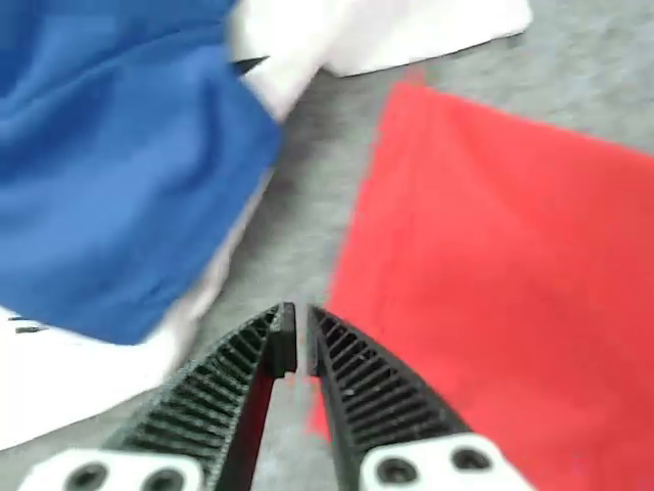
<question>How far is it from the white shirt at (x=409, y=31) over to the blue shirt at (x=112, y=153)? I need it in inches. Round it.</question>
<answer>It's about 6in.</answer>
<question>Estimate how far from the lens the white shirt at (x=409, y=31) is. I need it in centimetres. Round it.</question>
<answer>Estimated at 22cm.</answer>
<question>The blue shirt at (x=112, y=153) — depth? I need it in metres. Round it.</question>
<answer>Around 0.17m.</answer>
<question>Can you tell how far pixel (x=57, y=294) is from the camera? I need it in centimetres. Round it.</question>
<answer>It's 17cm away.</answer>
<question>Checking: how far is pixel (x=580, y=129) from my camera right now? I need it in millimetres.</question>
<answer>Approximately 211mm.</answer>
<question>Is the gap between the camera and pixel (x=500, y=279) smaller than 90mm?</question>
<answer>no</answer>
